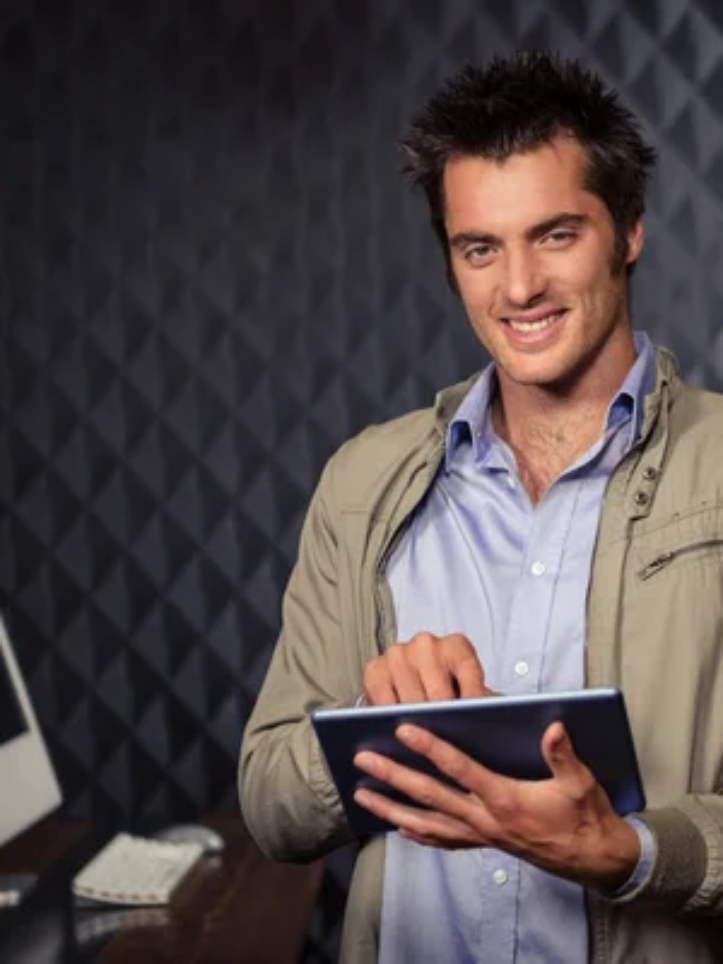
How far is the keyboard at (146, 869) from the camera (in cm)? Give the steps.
Opposite edges: (72, 891), (204, 849)
Actual size ~ 19.7 cm
Size in the image = sqrt((204 - 72)**2 + (891 - 849)**2) = 139 px
Focal length ~ 1690 px
Depth = focal length * actual size / size in the image = 1690 * 19.7 / 139 = 239.5 cm
